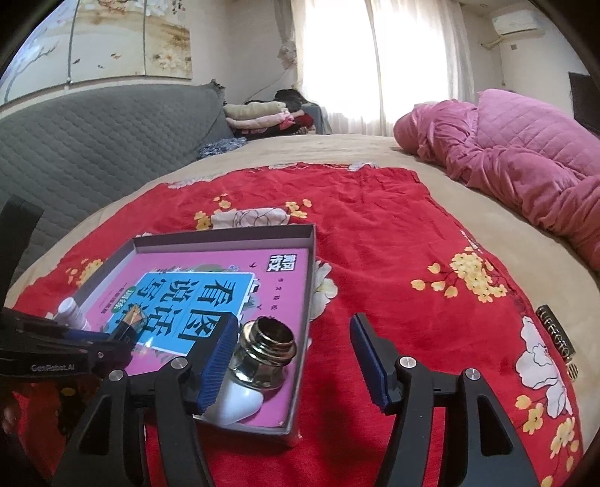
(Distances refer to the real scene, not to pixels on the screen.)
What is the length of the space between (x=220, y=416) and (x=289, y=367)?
60 mm

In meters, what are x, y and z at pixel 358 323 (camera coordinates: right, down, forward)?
(0.028, 0.030, 0.099)

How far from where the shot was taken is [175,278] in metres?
0.256

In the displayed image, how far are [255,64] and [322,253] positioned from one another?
290.1 centimetres

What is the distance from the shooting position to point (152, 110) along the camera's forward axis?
86.7cm

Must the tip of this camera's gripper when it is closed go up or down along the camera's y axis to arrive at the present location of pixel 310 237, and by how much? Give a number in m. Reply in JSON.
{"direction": "up", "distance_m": 0.060}

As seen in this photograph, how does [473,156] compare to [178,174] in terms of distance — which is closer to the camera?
[473,156]

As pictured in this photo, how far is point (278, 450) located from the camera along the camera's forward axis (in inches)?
4.17

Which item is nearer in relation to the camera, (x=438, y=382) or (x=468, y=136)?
(x=438, y=382)

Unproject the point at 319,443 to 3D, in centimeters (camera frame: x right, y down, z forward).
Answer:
(1.4, 11.3, 10.6)

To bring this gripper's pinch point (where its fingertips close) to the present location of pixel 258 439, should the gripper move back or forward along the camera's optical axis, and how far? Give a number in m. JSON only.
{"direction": "back", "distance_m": 0.025}

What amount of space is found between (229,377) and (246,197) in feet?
1.231

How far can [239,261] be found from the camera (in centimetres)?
27.4

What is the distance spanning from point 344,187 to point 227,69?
2523mm

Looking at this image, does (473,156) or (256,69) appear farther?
(256,69)

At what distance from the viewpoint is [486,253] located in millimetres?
238

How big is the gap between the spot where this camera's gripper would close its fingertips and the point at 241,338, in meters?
0.036

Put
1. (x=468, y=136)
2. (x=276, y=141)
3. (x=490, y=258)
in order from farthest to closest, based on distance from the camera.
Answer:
1. (x=276, y=141)
2. (x=468, y=136)
3. (x=490, y=258)

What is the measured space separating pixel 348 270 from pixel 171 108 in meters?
1.402

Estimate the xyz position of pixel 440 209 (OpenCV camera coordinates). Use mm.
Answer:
(274, -90, 373)

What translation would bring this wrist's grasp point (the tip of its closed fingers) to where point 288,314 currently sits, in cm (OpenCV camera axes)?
(-0.7, 1.3, 6.6)

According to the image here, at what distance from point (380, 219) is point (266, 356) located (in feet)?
0.928

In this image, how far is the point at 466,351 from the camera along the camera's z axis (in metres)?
0.140

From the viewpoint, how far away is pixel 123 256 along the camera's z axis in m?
0.292

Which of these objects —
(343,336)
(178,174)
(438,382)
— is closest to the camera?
(438,382)

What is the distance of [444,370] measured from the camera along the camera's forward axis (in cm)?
13.5

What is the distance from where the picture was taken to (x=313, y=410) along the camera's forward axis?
12.6 centimetres
